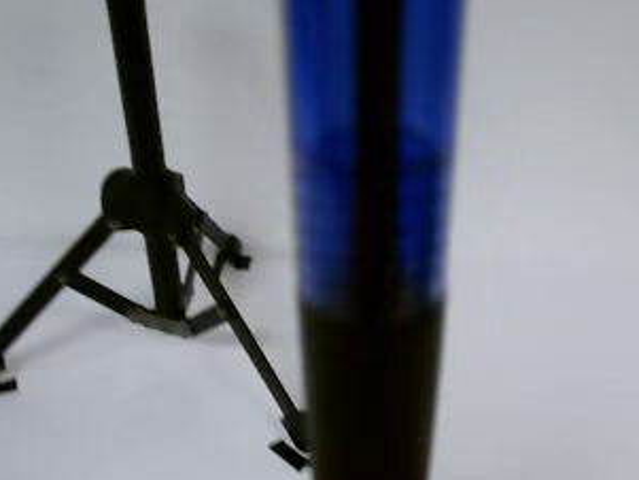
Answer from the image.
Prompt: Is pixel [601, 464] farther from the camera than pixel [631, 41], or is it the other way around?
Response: Probably pixel [631, 41].

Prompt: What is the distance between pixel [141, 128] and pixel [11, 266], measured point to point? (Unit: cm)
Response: approx 18.3 centimeters

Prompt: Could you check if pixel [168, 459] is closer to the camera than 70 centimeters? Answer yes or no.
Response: Yes.

